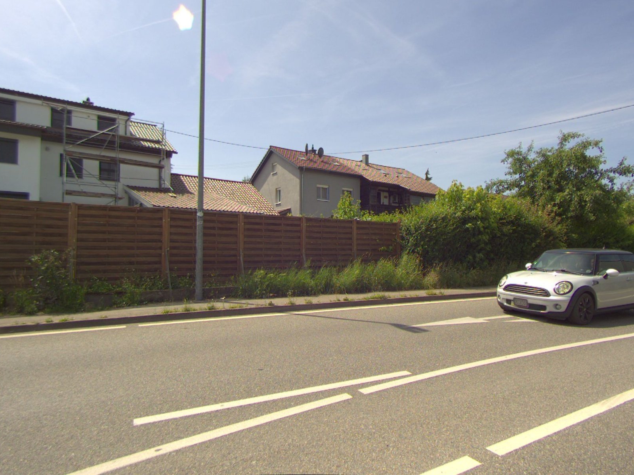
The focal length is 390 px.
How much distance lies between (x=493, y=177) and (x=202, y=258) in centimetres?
1609

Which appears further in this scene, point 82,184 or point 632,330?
point 82,184

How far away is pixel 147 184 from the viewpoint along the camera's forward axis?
949 inches

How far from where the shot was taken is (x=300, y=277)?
9922mm

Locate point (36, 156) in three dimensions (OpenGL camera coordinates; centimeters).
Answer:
(-1407, 389, -1913)

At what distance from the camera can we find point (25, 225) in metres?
7.48

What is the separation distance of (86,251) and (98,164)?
1733 centimetres

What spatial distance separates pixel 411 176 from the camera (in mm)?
41365

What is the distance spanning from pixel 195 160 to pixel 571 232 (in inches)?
613

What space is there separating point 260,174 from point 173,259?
29417mm

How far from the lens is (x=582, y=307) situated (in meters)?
7.90

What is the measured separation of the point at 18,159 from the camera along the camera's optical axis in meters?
18.7

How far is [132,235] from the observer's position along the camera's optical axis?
28.1 feet

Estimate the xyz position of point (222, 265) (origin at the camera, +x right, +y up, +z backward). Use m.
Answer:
(-2.39, -0.69, -9.77)

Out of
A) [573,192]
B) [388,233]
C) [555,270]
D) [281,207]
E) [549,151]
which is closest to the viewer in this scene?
[555,270]

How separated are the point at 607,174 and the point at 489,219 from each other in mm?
6878

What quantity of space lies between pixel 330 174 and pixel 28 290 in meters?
28.6

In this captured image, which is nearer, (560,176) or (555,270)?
(555,270)

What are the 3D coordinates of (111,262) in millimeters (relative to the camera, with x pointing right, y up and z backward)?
(-4475, -529, -8320)

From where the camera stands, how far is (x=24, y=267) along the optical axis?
747cm

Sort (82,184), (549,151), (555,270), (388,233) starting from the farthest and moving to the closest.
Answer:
(82,184) > (549,151) > (388,233) > (555,270)

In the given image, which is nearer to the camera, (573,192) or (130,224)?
(130,224)

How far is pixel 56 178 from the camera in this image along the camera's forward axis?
21.3m
